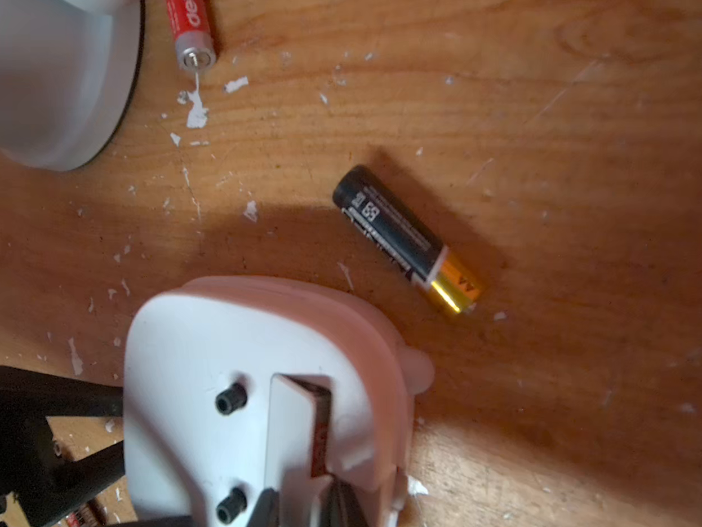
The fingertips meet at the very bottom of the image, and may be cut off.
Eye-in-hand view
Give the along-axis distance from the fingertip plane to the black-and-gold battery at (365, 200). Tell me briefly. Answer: 44 millimetres.
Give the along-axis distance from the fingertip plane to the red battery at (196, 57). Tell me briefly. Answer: 93 millimetres.
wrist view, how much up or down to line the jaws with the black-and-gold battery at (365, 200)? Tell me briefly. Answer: 62 millimetres up.
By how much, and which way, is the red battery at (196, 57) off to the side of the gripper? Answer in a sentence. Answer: It's 41 millimetres to the left.
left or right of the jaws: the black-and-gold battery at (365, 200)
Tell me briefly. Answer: Right!
